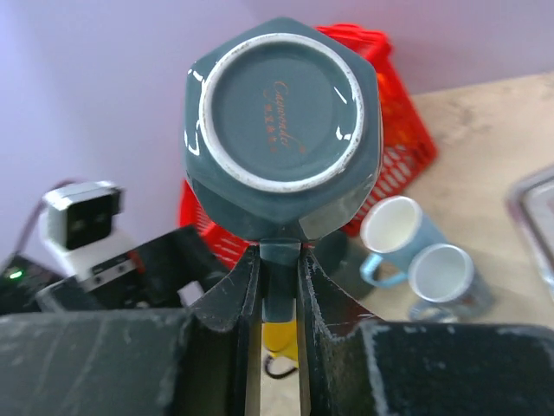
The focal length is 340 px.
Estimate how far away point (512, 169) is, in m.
0.48
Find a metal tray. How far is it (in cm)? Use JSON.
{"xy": [530, 201], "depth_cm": 43.1}
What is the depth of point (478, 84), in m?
0.61
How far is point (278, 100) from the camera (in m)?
0.10
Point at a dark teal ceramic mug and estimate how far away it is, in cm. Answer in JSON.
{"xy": [283, 138], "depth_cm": 9.6}
